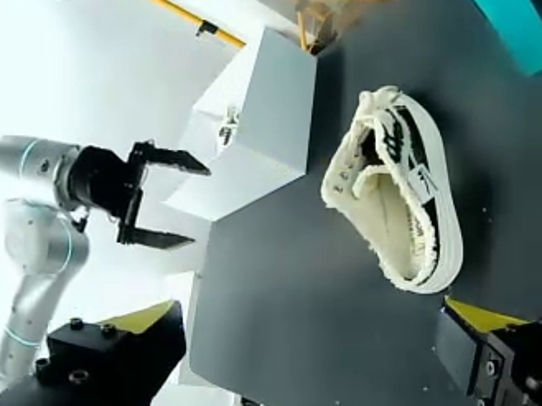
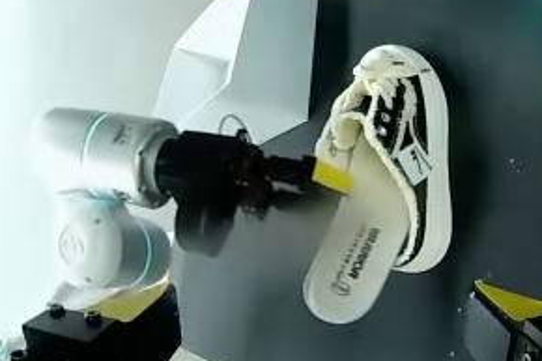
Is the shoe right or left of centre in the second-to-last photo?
right

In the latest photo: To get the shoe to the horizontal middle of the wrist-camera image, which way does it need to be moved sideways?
left

